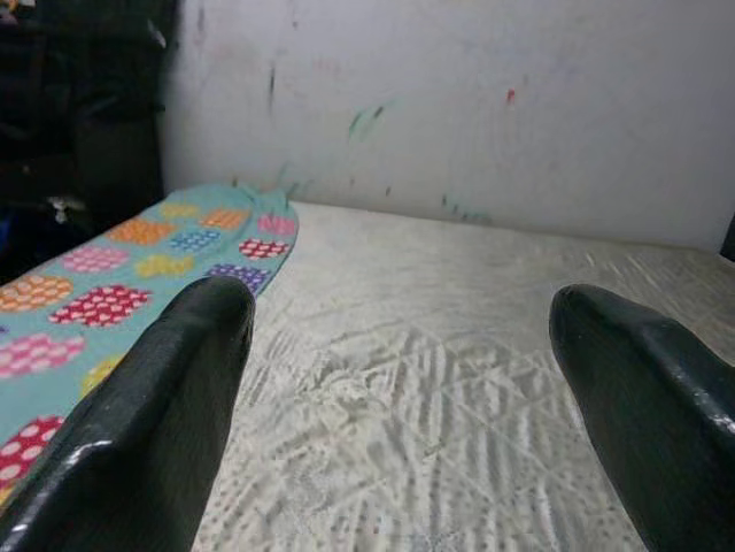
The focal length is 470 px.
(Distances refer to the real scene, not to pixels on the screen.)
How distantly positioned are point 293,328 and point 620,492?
2.585 ft

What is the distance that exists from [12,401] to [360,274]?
0.663 metres

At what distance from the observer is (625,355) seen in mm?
75

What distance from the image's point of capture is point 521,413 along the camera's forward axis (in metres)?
0.681

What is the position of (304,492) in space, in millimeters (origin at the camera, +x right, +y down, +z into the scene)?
(-76, 248, 531)

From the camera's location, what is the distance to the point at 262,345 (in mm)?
788

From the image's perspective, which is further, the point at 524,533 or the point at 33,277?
the point at 33,277

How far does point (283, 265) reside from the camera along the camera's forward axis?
1084mm

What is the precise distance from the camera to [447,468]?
22.74 inches

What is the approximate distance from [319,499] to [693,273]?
1200mm

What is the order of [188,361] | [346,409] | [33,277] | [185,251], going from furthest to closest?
[185,251] → [33,277] → [346,409] → [188,361]

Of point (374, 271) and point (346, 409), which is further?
point (374, 271)

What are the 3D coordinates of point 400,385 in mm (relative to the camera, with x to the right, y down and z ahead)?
(45, 169, 715)

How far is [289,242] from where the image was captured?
3.939 feet

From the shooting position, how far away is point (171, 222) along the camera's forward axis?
123.1 cm

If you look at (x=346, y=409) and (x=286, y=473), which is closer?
(x=286, y=473)

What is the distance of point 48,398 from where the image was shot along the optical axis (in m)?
0.634

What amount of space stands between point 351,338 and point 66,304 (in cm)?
53.1

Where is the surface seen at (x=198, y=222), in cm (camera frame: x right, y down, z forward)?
(-46.4, -14.3, 124.7)

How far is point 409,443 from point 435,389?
125 millimetres

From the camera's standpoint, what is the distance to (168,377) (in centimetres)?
6.5

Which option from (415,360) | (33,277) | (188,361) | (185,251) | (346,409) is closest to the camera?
(188,361)

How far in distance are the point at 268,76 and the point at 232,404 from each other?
1.511 metres
